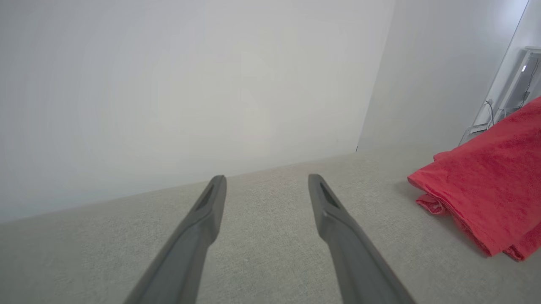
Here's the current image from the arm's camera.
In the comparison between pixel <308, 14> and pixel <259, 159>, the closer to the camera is pixel <308, 14>.
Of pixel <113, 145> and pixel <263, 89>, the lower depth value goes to pixel <113, 145>.
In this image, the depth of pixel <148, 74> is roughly 38 cm.
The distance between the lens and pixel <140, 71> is 38 cm.
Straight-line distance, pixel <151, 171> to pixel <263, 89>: 32 cm.
